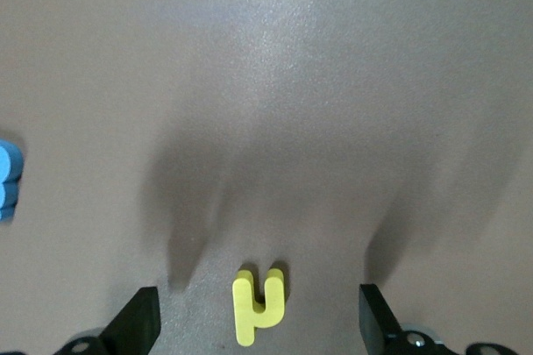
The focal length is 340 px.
(1) In which direction and by how much should the end effector translate sideways to align with the small yellow foam letter (mm)? A rough figure will do. Digits only. Positive means right.
Solution: -1
(2) From the hand camera, give the small yellow foam letter's vertical offset from the gripper centerline. Give it in mm. A rough figure will do. Digits only. Use signs: + is up.
Solution: -3
